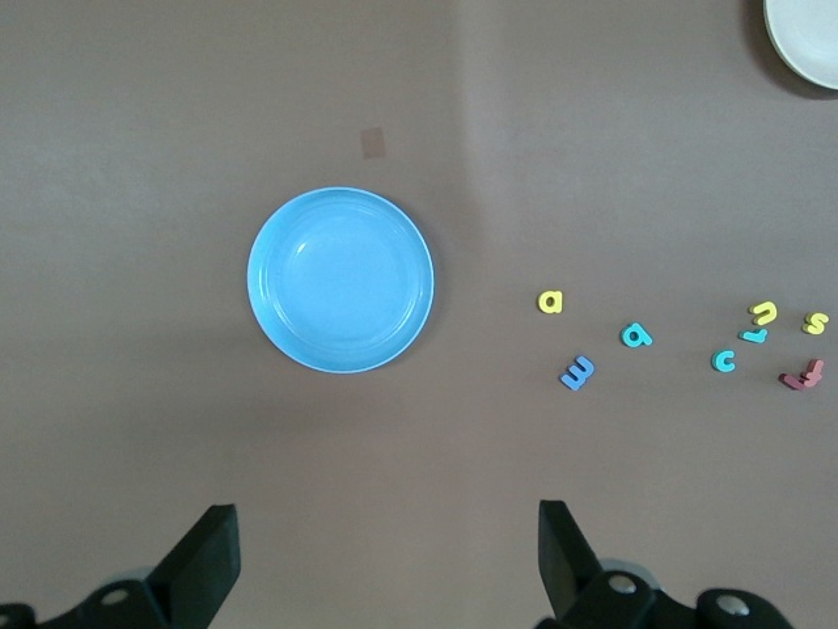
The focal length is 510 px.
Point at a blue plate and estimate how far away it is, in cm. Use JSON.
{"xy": [341, 279], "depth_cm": 55.7}
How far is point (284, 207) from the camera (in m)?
0.52
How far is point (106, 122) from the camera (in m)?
0.53
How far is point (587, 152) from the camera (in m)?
0.54
